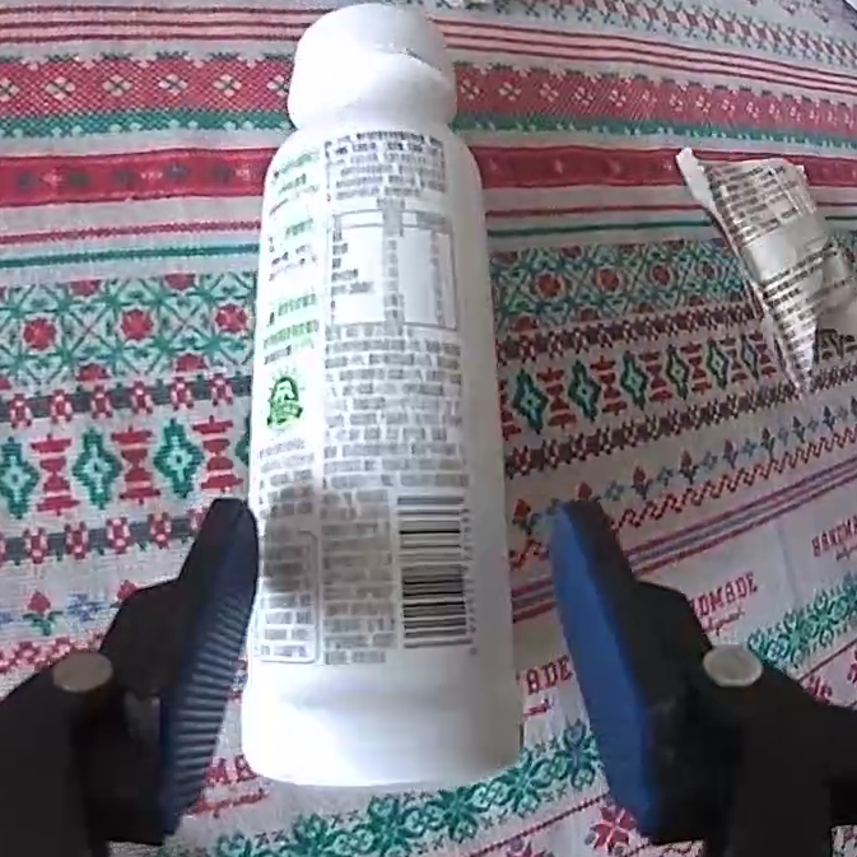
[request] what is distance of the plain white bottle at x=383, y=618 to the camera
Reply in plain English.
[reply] 0.108 meters or so.
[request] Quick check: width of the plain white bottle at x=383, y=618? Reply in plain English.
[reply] Roughly 0.043 meters.
